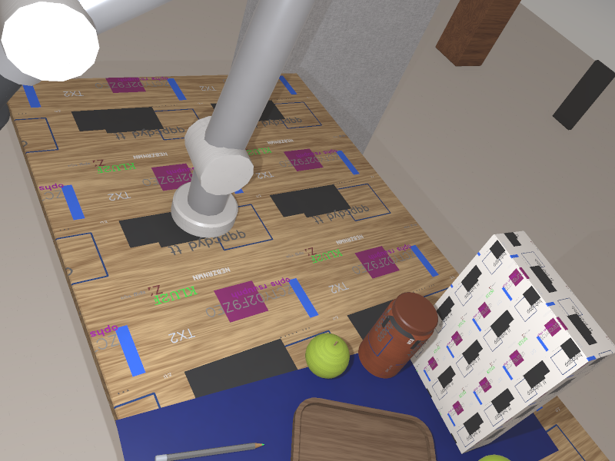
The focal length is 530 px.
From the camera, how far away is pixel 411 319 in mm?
780

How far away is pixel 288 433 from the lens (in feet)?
2.486

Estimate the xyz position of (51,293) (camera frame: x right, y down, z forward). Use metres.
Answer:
(-0.758, 0.188, 1.576)

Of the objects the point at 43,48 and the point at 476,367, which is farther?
the point at 476,367

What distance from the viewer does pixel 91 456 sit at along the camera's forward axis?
131.8 centimetres

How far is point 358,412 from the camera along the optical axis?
80.9cm

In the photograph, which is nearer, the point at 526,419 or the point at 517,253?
the point at 517,253

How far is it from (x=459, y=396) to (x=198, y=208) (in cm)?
52.8

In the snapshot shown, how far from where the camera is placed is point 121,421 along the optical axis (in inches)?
27.45

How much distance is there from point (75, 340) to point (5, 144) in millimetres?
855

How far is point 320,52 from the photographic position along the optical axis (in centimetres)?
186.1

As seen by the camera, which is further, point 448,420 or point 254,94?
point 448,420

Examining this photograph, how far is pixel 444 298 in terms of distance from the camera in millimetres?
827

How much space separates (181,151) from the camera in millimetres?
1086

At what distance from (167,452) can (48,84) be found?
0.795 meters

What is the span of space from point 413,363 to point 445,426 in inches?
4.40

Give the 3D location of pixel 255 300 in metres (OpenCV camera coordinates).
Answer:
(-0.087, 0.117, 0.896)
